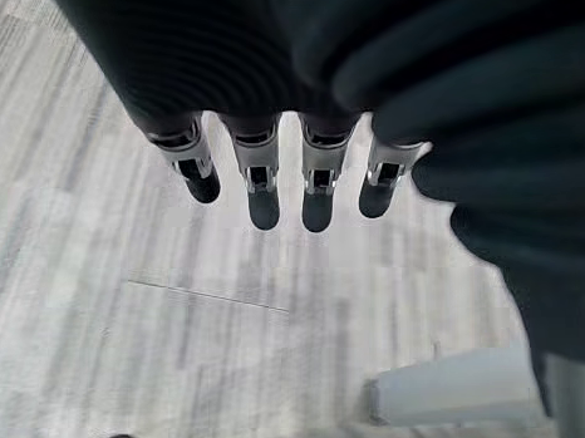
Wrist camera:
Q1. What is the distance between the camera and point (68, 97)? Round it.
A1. roughly 66 centimetres

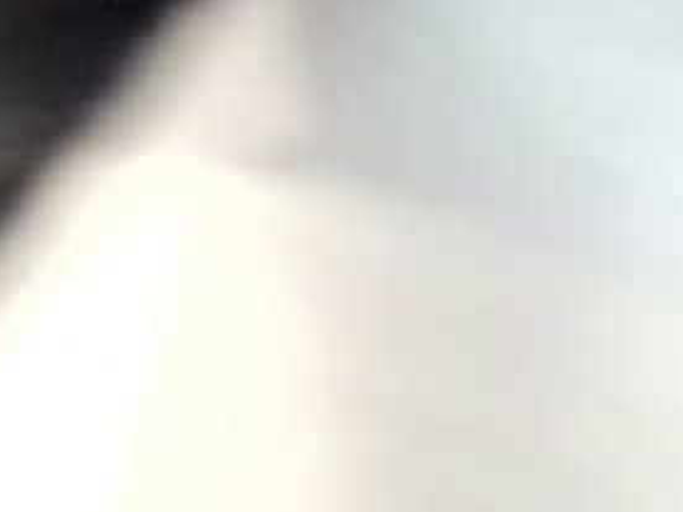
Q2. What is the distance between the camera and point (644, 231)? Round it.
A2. roughly 5 centimetres

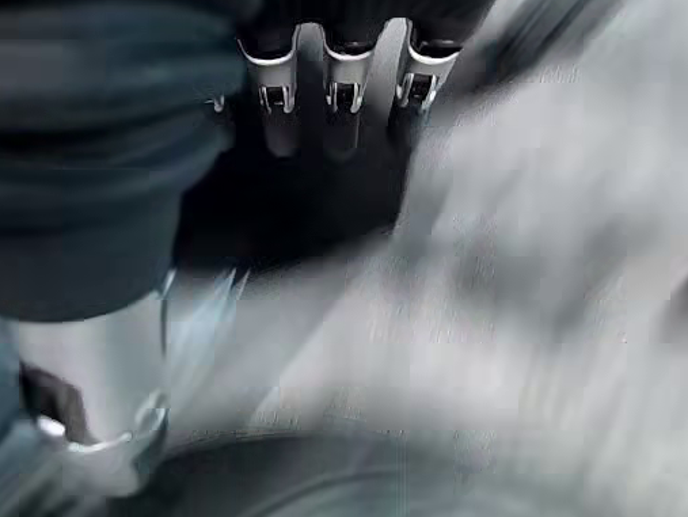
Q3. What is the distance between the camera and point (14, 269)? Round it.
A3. roughly 5 centimetres

